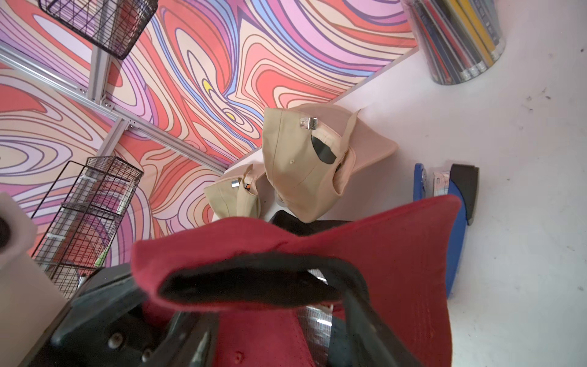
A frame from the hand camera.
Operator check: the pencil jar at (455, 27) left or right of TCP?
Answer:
That's right.
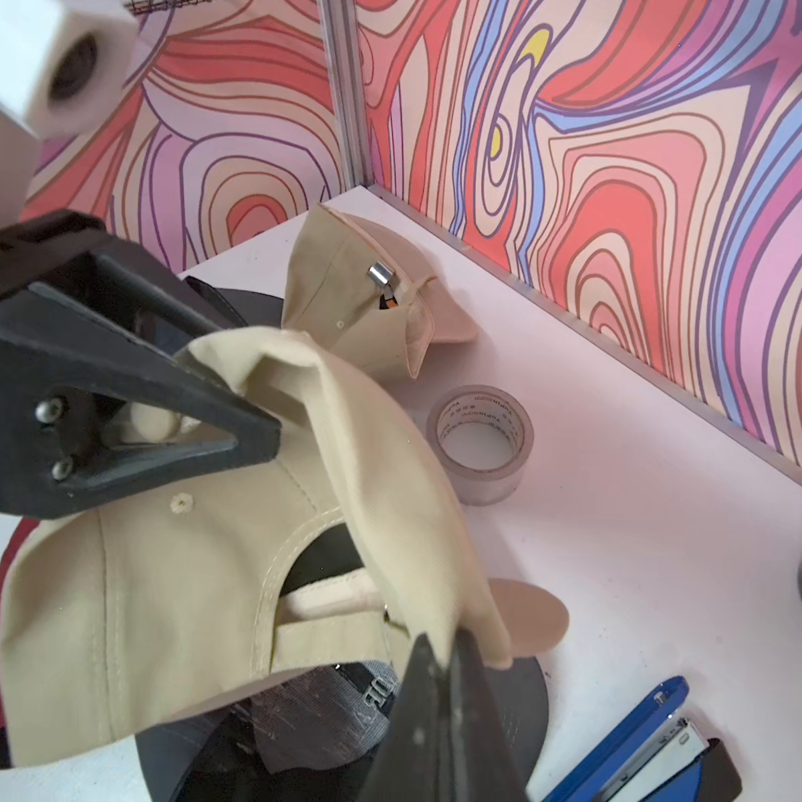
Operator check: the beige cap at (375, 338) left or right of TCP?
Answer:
That's left.
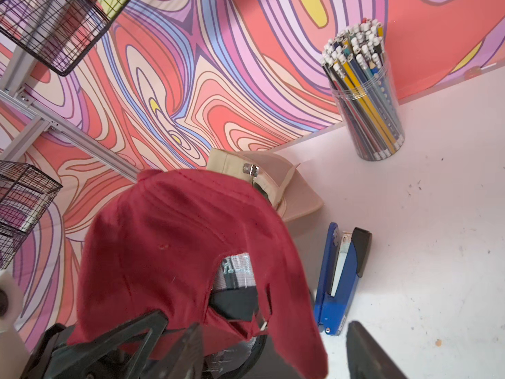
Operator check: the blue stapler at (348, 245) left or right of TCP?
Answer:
That's right.
